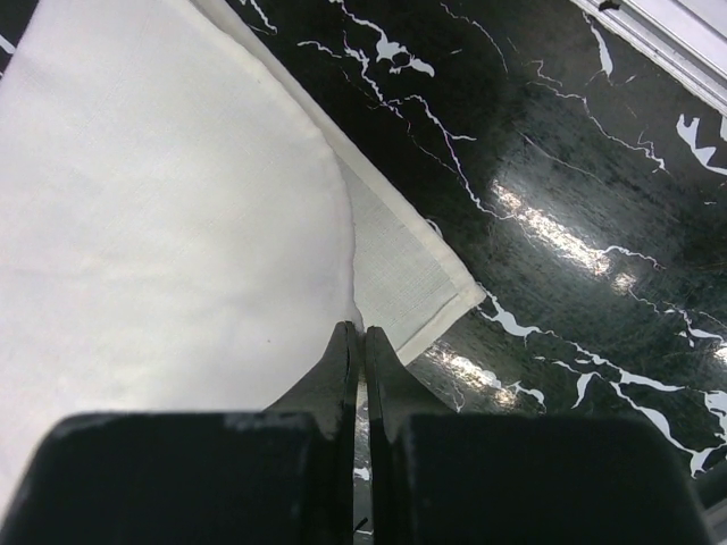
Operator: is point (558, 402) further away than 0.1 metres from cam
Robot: Yes
